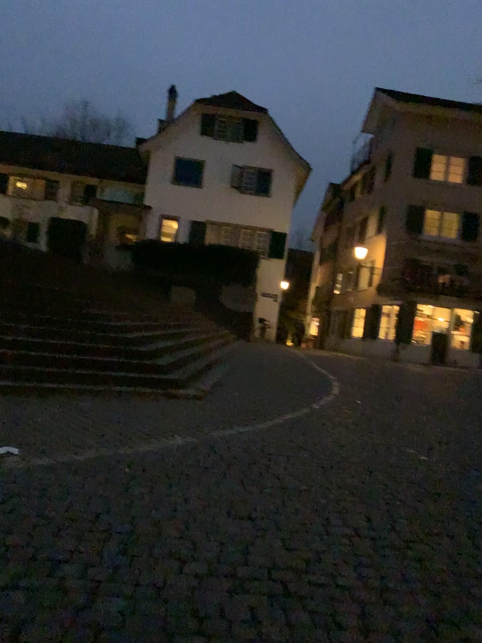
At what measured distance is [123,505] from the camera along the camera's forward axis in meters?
3.40

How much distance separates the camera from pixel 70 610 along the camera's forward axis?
2168 millimetres

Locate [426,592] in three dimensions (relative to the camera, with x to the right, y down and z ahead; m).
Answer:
(0.93, 1.39, 2.67)

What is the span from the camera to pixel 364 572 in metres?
2.81

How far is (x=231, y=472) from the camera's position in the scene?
4.38 m

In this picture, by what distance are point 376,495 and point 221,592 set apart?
6.80 feet

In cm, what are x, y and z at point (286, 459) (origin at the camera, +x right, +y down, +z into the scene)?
(42, 133, 490)

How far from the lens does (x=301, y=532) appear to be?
3260mm

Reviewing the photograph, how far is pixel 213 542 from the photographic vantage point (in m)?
2.97

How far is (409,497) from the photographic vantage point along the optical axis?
4.17 meters

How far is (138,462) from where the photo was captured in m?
4.39

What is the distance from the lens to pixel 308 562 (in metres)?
2.87

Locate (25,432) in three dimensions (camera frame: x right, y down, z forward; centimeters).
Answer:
(-194, 106, 481)

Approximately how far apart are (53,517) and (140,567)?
0.76 metres
